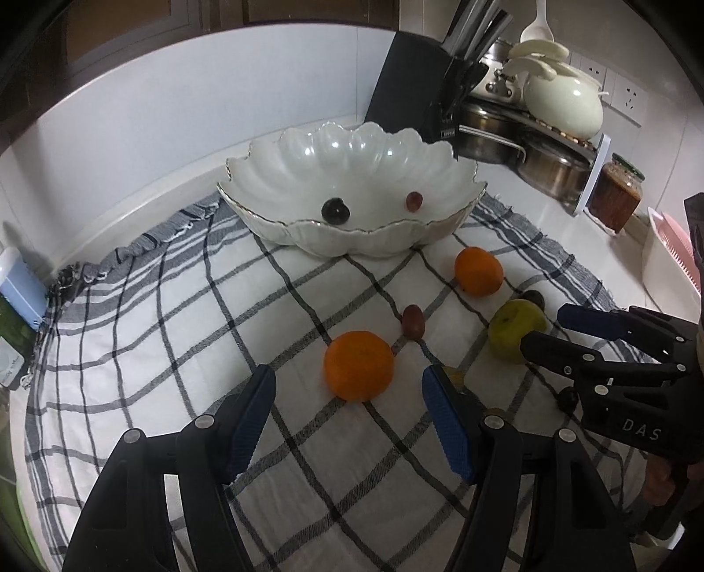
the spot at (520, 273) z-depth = 24.5 cm.
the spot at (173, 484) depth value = 12.3 cm.
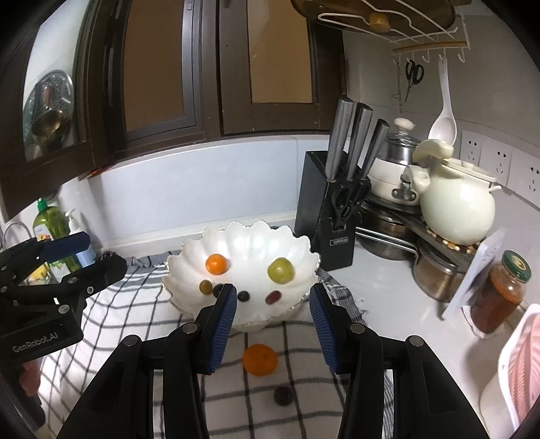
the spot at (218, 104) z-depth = 43.5 cm.
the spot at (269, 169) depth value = 48.4 cm.
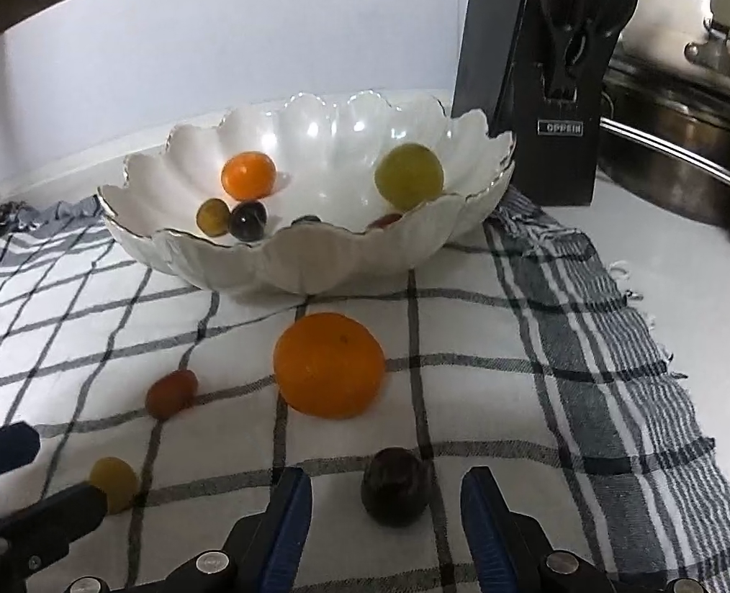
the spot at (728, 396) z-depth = 17.7 cm.
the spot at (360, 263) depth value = 21.0 cm.
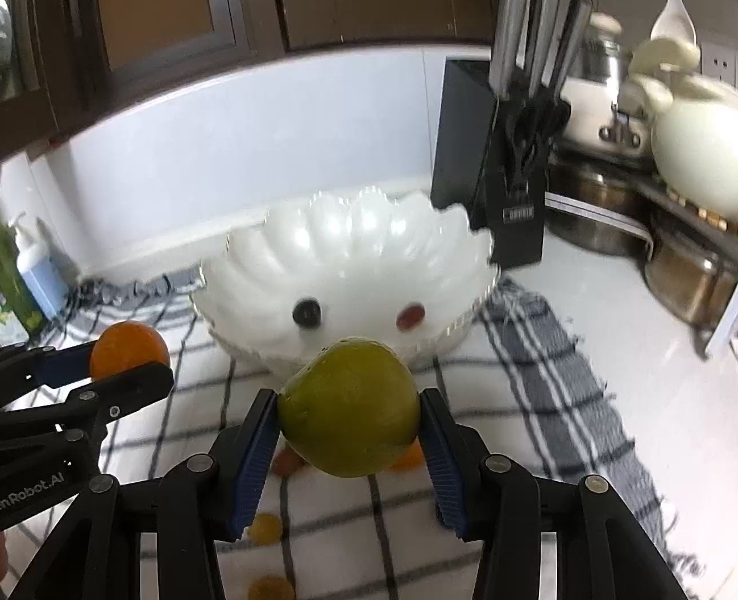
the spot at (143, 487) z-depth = 6.5 cm.
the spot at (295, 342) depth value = 31.3 cm.
